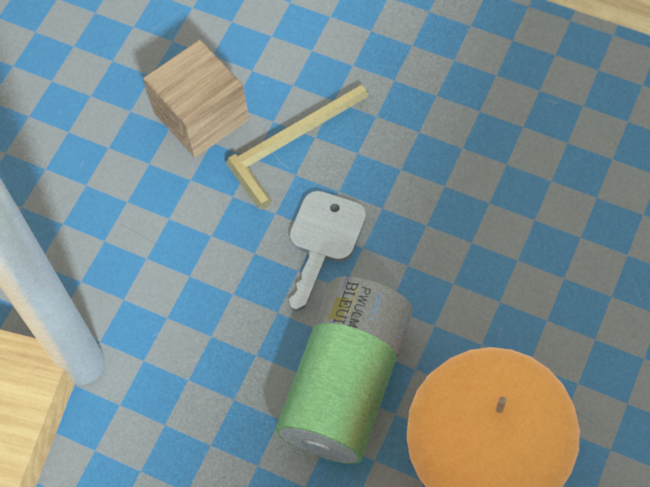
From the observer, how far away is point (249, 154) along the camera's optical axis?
1.649ft

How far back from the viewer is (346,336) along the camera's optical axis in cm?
43.8

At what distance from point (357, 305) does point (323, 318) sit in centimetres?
1.4

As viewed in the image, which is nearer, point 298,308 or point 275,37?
point 298,308

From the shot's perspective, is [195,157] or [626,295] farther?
[195,157]

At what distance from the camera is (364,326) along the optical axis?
44.0cm

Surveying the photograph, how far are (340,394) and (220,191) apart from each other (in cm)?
11.5

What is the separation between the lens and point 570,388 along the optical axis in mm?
461

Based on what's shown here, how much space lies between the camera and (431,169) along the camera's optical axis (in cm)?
50.3

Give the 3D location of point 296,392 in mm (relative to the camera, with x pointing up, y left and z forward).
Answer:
(-53, 10, 436)

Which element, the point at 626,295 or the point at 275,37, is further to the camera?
the point at 275,37

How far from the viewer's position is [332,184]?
0.50 metres

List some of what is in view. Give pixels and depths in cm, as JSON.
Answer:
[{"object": "hex key", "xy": [282, 140], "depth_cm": 50.6}, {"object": "block", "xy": [197, 98], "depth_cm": 48.8}]

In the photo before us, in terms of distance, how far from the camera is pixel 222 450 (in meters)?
0.46

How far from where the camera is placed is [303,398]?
1.415 feet

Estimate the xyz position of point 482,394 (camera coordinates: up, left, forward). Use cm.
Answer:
(-5.0, -5.2, 40.5)

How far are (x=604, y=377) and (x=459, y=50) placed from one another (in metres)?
0.16

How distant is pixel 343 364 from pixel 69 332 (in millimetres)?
97
